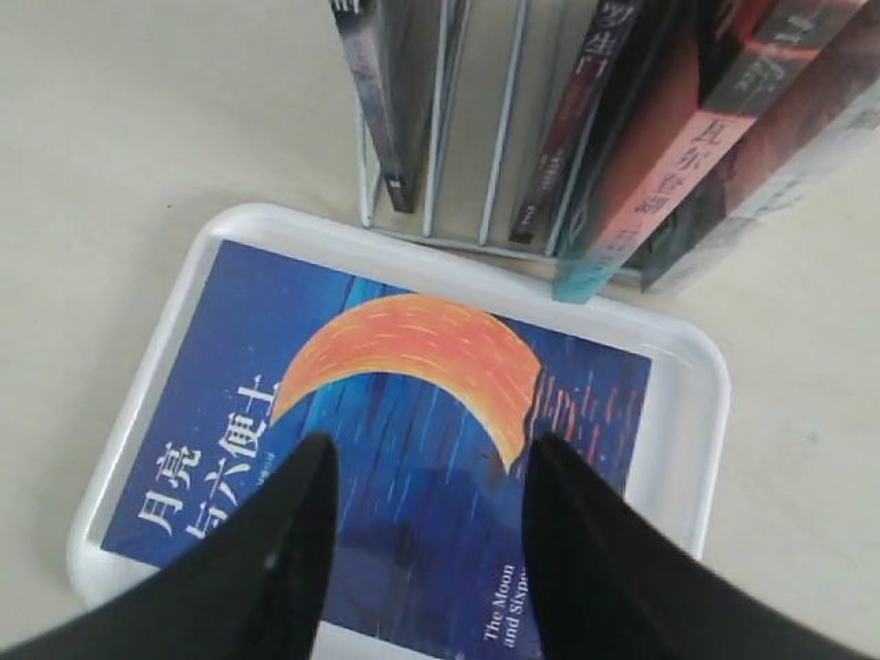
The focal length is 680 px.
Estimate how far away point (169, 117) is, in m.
0.360
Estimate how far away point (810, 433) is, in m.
0.315
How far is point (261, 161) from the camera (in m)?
0.353
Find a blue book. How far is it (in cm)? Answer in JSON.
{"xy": [432, 391], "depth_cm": 30.7}
